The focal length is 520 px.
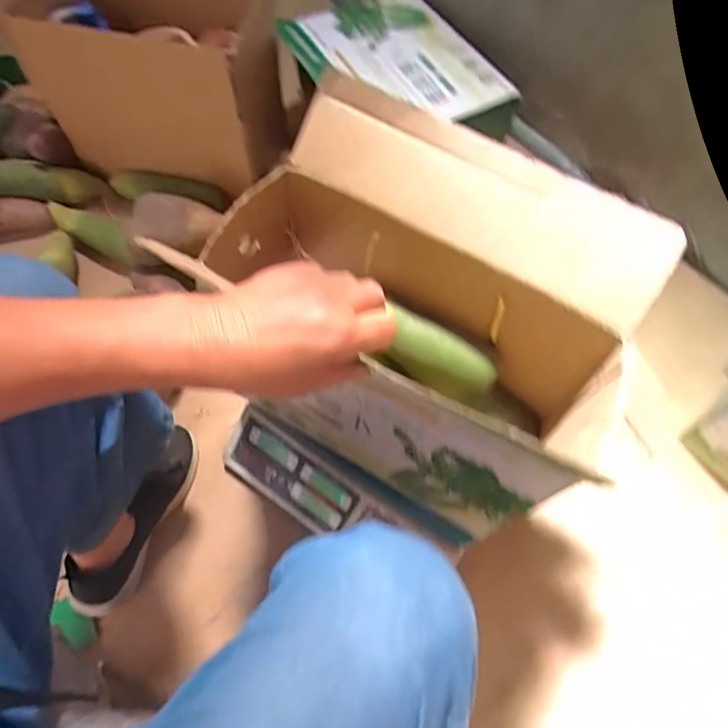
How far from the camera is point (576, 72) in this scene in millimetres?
992

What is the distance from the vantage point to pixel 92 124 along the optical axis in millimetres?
1068

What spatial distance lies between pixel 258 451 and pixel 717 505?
0.679 metres

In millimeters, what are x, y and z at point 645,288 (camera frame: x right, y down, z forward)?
(235, -63, 432)

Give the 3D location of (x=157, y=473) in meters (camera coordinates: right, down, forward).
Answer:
(-0.258, 0.137, 0.650)

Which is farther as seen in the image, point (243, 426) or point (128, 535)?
point (243, 426)

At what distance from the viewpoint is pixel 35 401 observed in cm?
27.5

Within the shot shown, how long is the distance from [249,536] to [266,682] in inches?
18.50

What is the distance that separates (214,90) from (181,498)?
68.9 centimetres

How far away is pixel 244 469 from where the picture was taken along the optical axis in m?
0.709

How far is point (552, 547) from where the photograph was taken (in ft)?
2.300

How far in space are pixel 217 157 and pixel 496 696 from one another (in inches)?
44.72

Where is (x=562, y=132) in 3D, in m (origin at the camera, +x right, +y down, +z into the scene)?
(0.426, -0.495, 1.111)

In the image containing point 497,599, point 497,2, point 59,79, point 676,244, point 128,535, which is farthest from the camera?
point 497,2

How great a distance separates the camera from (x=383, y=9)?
40.86 inches

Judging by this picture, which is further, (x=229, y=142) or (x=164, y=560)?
(x=229, y=142)

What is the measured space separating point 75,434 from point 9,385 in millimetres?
126

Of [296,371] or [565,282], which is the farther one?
[565,282]

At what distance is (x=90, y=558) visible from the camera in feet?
1.855

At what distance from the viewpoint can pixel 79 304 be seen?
0.924 feet

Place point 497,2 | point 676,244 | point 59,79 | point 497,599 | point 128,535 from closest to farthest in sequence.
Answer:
point 676,244 < point 128,535 < point 497,599 < point 59,79 < point 497,2

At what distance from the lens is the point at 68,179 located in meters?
0.886

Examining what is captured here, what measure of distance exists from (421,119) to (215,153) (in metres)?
0.824
